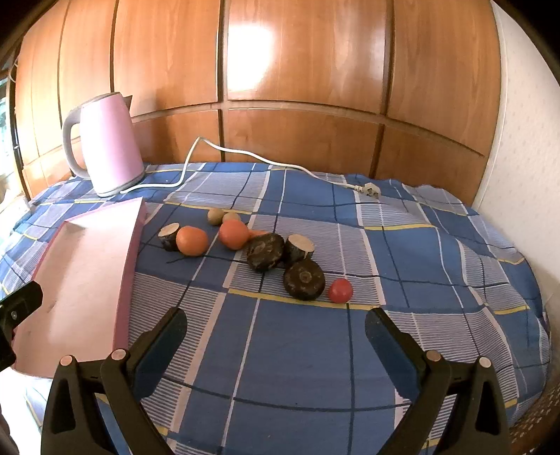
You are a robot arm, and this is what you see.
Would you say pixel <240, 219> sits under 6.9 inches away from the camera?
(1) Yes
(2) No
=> (2) No
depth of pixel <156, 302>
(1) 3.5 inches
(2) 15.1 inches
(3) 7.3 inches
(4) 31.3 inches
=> (3) 7.3 inches
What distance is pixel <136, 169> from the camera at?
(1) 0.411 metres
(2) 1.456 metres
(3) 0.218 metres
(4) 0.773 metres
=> (1) 0.411 metres
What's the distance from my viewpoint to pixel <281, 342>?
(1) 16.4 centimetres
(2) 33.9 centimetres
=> (1) 16.4 centimetres
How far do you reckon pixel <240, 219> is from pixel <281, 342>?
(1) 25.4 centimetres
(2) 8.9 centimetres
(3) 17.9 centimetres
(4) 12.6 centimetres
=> (3) 17.9 centimetres
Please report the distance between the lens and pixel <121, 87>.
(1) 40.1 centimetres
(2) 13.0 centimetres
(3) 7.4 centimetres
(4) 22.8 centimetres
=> (1) 40.1 centimetres
